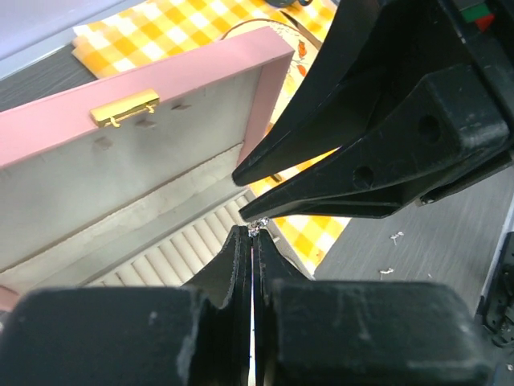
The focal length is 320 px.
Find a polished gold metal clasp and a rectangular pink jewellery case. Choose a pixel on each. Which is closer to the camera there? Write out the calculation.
Polished gold metal clasp: pixel (111, 112), depth: about 14.5 cm
Rectangular pink jewellery case: pixel (93, 193), depth: about 21.4 cm
Depths: 14.5 < 21.4
Answer: polished gold metal clasp
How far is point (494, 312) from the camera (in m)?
0.493
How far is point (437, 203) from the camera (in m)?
0.544
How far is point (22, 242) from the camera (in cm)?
20.5
